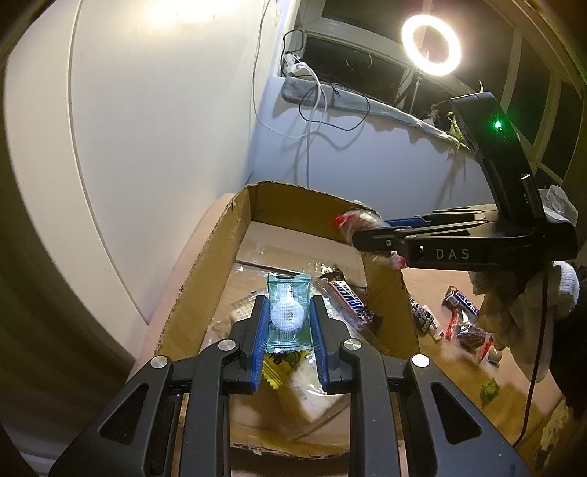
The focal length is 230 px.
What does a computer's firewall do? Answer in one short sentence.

A firewall monitors network traffic and blocks connections that its rules don't allow.

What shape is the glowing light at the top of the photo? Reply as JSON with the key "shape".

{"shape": "ring"}

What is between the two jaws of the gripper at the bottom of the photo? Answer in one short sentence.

A light-blue, see-through item with a pale round shape in it is between the jaws.

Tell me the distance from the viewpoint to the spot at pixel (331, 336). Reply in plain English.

I'd say 8.4 cm.

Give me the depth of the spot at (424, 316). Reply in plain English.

Around 22.9 cm.

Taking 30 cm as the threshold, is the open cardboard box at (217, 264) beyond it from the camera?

No

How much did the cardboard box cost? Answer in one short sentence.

The photo can't tell us what the cardboard box cost.

